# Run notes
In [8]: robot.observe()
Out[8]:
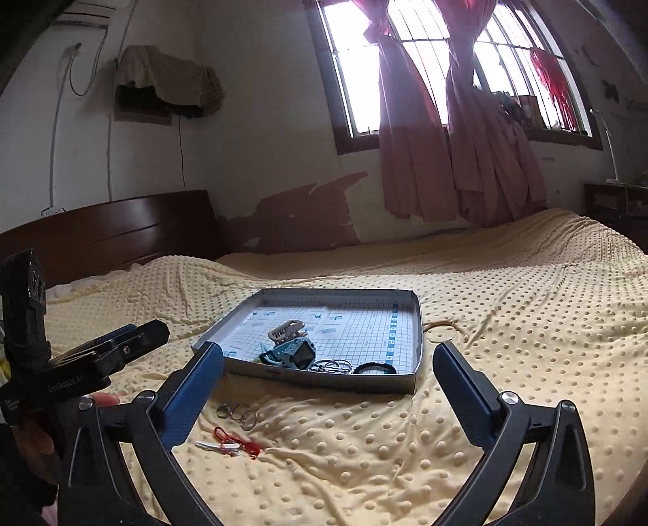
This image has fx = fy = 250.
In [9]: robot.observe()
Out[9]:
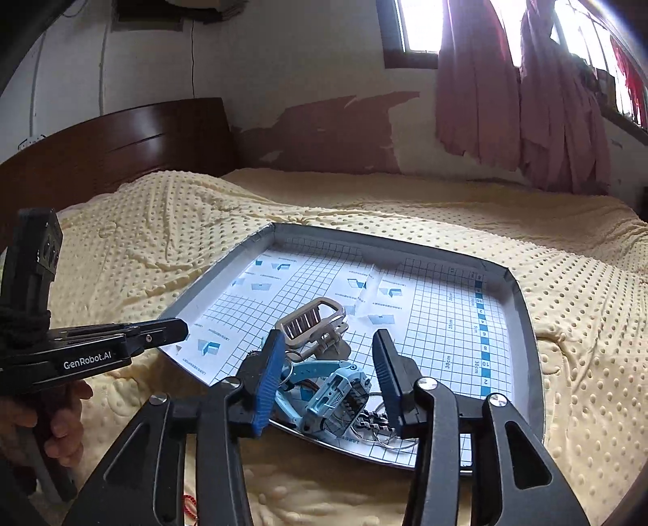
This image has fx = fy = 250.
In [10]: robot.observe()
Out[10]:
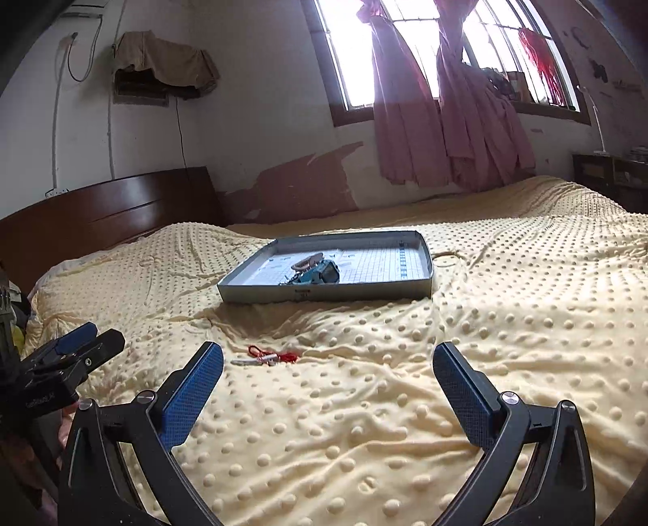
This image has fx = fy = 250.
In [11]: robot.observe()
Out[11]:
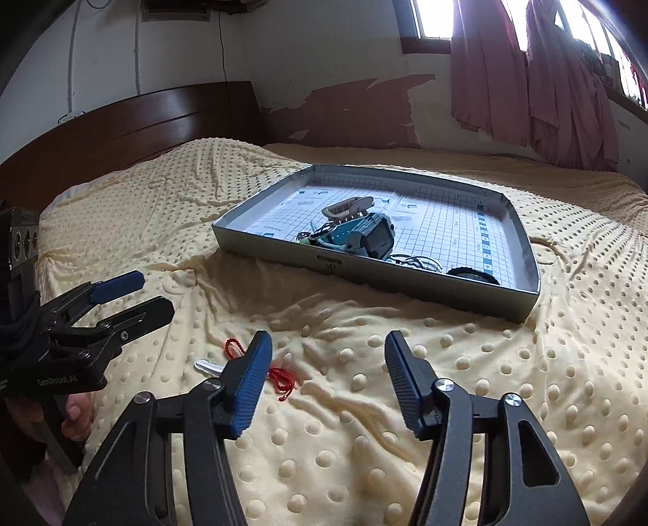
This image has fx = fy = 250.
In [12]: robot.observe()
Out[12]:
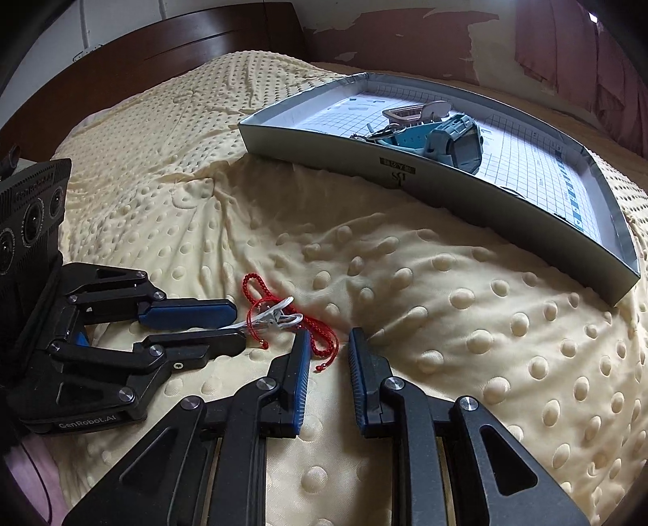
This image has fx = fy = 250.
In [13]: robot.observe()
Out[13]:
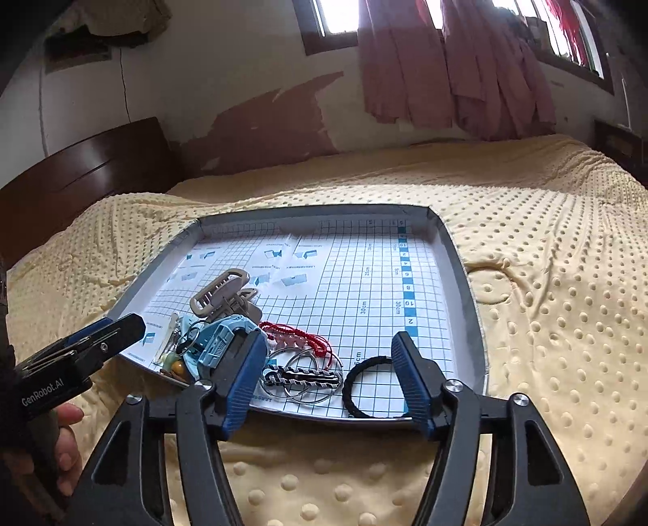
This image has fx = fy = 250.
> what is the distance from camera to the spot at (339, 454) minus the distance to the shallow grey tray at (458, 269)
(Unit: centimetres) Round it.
-8
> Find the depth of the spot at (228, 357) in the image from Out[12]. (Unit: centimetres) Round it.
11
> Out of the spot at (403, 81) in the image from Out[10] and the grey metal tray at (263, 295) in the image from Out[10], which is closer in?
grey metal tray at (263, 295) in the image from Out[10]
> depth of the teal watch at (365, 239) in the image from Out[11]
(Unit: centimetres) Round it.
20
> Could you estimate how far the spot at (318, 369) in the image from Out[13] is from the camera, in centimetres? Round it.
17
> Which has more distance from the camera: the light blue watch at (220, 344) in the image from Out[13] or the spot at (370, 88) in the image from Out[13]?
spot at (370, 88) in the image from Out[13]
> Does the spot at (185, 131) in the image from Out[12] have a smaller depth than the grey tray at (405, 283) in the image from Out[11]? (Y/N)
N
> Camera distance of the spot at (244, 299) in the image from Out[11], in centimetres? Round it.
24
